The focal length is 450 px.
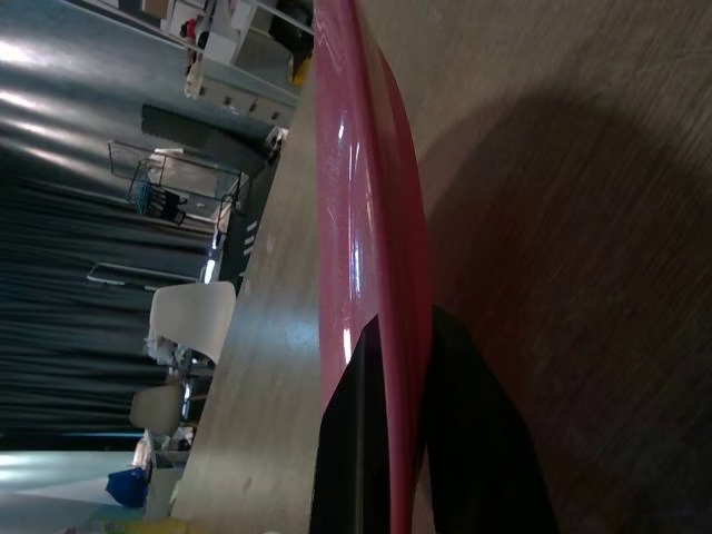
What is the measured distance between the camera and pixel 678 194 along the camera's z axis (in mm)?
121

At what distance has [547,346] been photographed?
0.459 ft

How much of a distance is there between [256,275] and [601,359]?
55.2 centimetres

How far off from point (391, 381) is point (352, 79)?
0.156 ft

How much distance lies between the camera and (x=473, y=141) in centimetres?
21.8

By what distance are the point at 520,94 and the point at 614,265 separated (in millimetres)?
99

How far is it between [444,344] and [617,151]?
0.103 metres

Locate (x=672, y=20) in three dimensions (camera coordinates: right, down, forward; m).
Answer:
(0.094, -0.072, 0.137)

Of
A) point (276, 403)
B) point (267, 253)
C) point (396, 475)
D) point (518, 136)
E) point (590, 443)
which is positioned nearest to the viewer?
point (396, 475)

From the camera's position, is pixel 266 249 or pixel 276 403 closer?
pixel 276 403

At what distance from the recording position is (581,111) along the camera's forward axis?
0.528 feet

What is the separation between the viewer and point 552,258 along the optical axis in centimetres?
15.1

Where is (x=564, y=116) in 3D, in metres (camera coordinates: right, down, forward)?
(0.076, -0.054, 0.168)

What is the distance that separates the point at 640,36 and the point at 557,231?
6.7cm

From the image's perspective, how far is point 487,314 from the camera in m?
0.169

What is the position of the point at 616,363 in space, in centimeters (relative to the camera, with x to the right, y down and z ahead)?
(6.8, 2.7, 11.9)

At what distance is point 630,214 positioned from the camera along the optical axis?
132mm

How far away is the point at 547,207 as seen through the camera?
6.32 inches

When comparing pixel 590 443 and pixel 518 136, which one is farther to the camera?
pixel 518 136

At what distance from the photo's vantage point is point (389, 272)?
0.069 m

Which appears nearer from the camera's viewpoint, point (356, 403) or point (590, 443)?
point (356, 403)

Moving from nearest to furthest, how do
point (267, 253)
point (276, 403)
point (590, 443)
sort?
point (590, 443)
point (276, 403)
point (267, 253)
